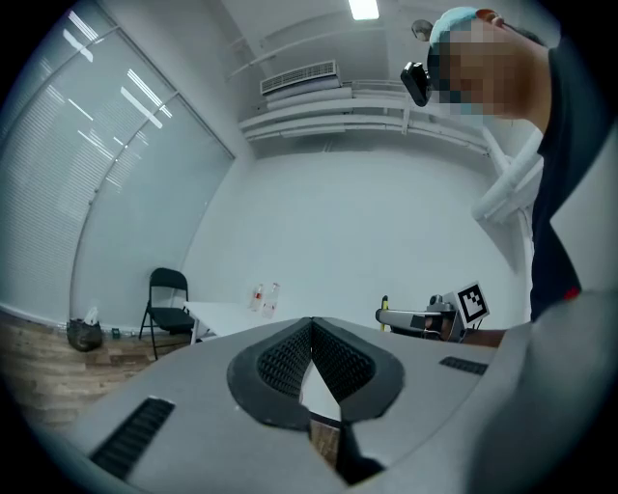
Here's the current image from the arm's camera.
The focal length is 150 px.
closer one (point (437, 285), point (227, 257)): point (437, 285)
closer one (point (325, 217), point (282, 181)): point (325, 217)
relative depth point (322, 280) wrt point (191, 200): -0.20m
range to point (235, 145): 1.65m
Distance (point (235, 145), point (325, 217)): 1.68m
